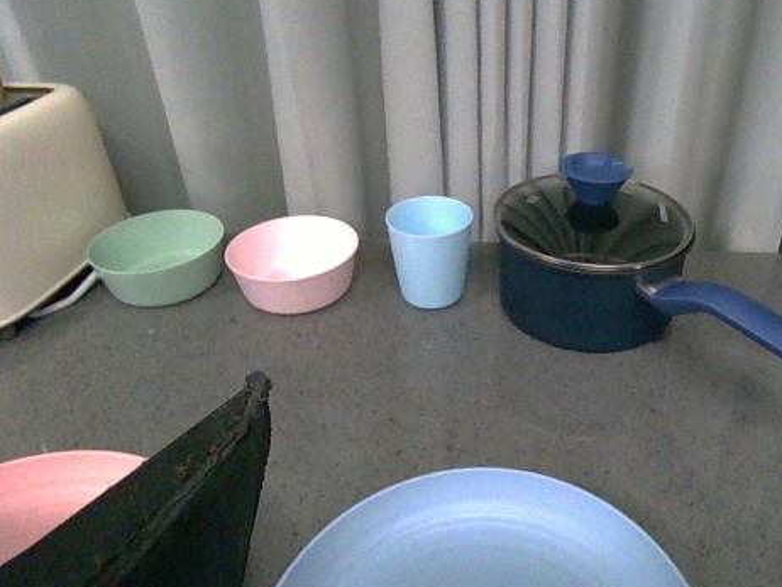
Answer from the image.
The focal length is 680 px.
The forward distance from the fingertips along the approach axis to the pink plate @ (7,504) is 18.7 centimeters.
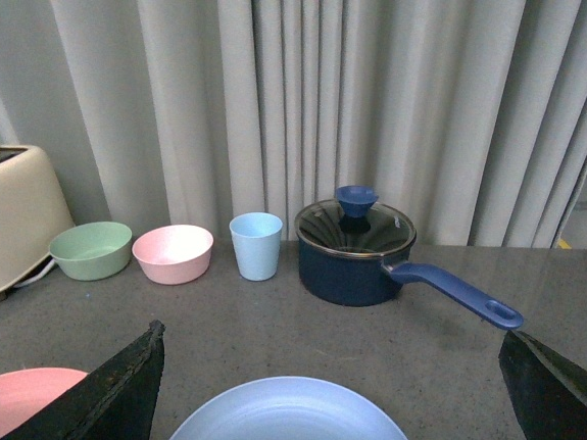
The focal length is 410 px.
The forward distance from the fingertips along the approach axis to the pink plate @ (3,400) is 18.7 centimeters.
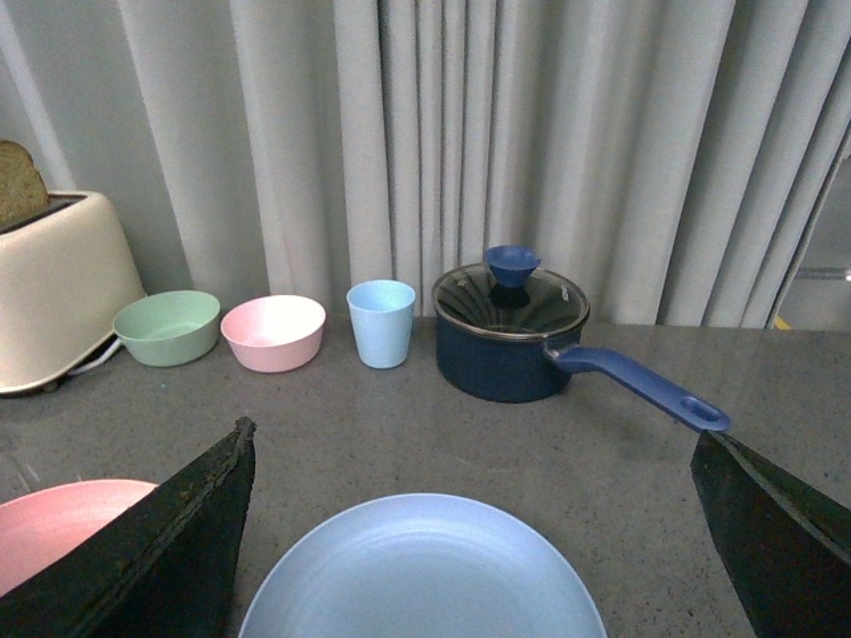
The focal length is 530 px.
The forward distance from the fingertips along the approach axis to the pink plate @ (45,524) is 18.5 centimeters.
